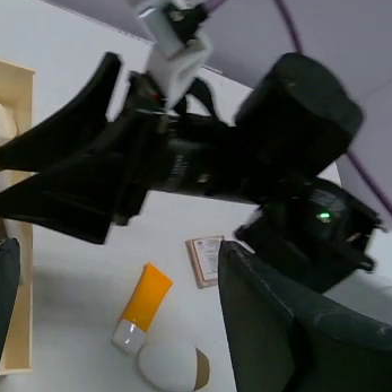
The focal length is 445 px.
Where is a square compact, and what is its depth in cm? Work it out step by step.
Position in the image: (206, 258)
Edges: (204, 237), (211, 286)
Apparent size = √((211 - 204)² + (286 - 237)²) = 49 px
True size ≈ 7.2 cm
Depth = focal length × true size / apparent size = 445 × 7.2 / 49 = 65.4 cm
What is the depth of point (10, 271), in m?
0.141
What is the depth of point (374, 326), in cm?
7.7
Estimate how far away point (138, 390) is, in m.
0.523
